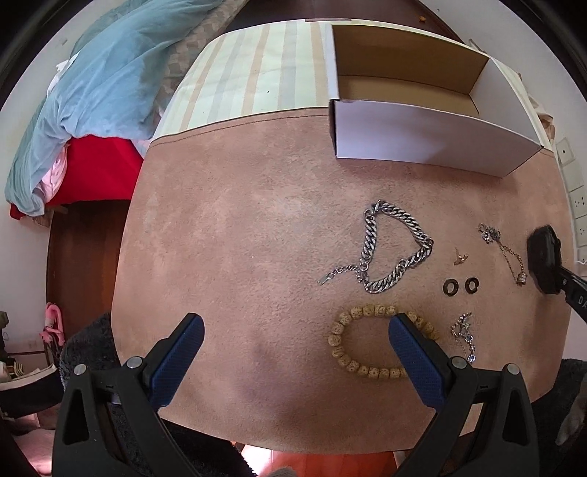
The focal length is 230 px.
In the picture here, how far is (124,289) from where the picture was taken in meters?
0.196

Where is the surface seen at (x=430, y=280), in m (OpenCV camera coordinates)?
(0.103, 0.024, 0.149)

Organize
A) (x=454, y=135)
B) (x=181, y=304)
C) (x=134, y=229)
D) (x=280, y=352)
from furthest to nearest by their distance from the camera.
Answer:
(x=134, y=229)
(x=181, y=304)
(x=280, y=352)
(x=454, y=135)

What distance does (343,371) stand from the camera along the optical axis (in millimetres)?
150

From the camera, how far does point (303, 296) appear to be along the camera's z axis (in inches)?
6.46

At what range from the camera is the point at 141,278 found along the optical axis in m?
0.193

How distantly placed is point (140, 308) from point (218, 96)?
257mm

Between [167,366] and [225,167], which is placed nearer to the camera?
[167,366]

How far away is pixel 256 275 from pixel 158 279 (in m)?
0.104

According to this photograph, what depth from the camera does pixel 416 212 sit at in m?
0.158

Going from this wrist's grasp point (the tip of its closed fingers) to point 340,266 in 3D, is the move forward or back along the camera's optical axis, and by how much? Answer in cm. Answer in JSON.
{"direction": "forward", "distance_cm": 3.2}

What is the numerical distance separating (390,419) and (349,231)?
16.3 cm

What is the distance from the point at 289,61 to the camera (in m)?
0.207

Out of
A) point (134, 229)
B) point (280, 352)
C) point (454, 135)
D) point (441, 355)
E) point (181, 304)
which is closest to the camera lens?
point (441, 355)

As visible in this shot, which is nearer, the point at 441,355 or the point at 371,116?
the point at 441,355

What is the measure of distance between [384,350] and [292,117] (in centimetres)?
21.9

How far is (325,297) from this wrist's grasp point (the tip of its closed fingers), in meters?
0.038

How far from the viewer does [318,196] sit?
0.570 ft

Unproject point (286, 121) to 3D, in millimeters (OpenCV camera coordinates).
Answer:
(-8, -122, 191)

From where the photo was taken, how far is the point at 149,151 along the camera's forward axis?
0.221 metres

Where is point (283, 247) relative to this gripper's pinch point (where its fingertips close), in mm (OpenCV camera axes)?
(-9, -36, 42)

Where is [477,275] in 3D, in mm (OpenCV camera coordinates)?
(152, 22, 140)

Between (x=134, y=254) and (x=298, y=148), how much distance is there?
201 millimetres

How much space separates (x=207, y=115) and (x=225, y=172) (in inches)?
3.67

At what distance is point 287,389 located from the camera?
15.4 centimetres

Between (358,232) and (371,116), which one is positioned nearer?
(371,116)

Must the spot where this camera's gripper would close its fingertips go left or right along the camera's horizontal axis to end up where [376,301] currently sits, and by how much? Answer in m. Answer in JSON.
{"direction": "right", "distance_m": 0.060}
